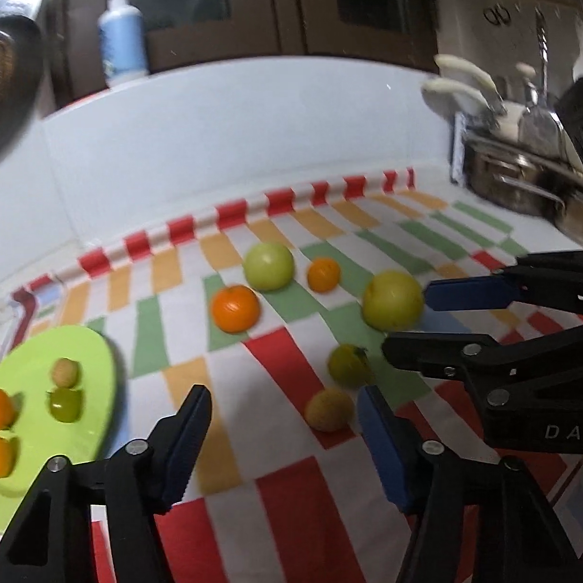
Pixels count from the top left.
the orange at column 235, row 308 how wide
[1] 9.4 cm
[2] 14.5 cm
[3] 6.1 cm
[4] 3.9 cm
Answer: 4
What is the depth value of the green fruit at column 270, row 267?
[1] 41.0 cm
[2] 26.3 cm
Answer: 2
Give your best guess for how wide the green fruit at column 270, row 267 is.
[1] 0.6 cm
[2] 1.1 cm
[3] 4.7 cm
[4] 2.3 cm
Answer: 3
